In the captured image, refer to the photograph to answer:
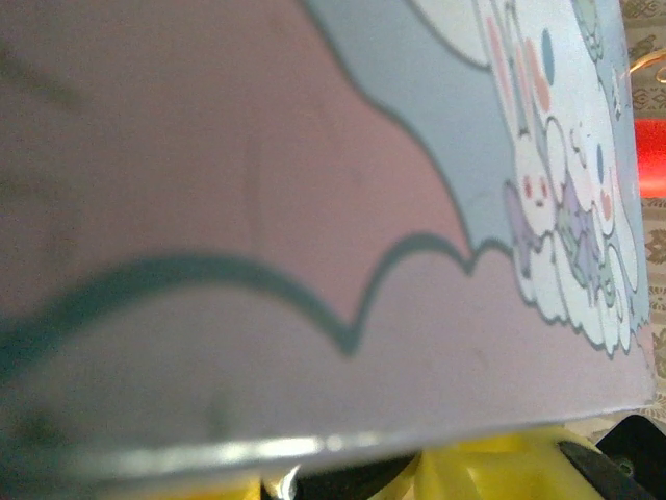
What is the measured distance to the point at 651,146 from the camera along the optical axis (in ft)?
1.334

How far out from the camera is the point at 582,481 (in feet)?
0.176

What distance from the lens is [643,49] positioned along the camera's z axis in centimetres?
59.1

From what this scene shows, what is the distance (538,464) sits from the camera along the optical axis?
5.7 cm

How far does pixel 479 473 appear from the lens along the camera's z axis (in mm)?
58

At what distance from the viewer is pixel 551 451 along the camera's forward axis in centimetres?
6.0

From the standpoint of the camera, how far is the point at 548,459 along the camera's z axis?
58mm
